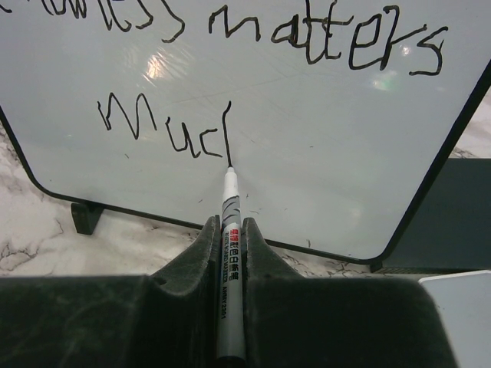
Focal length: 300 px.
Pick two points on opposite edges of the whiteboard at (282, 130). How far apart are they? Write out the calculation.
Real size ~ 29.9 cm
Opposite edges: (8, 130), (461, 130)
Apparent size = 461 - 8 = 453 px
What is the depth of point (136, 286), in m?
0.041
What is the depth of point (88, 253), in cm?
25.8
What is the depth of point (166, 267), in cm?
8.9
